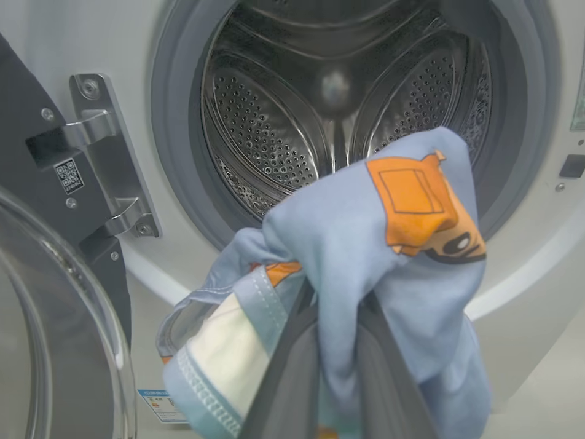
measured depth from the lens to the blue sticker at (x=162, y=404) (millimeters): 414
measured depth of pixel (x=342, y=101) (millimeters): 564
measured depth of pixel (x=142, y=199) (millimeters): 288
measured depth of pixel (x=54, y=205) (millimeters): 212
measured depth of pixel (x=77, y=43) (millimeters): 224
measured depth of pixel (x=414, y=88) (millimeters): 545
